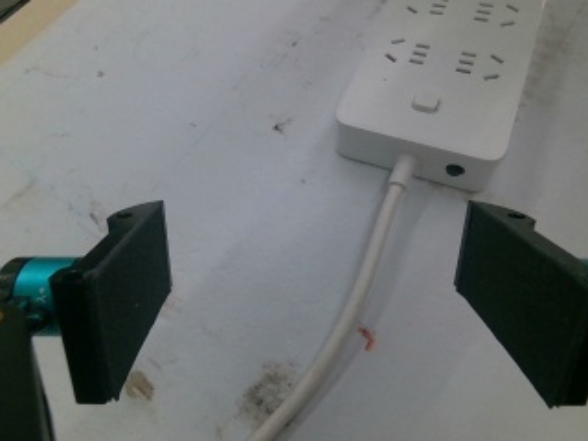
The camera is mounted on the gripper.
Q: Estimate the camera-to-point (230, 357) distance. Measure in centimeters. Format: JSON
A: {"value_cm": 19.3}
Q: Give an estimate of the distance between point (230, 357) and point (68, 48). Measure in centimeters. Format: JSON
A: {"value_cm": 28.8}
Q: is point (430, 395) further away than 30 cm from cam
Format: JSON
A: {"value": false}
